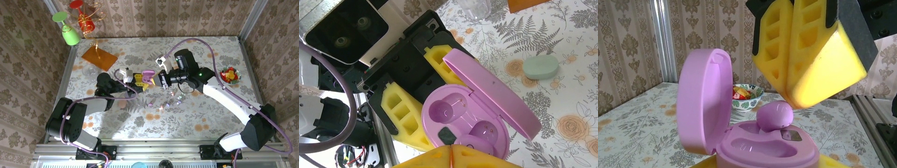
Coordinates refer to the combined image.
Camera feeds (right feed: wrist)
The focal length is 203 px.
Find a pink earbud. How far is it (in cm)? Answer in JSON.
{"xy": [774, 114], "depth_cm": 9.4}
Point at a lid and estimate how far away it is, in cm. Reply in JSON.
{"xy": [701, 103], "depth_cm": 5.9}
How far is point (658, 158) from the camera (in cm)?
40.4
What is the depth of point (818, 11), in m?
0.096
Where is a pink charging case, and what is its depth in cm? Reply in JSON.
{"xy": [769, 160], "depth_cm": 6.2}
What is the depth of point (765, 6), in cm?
12.8
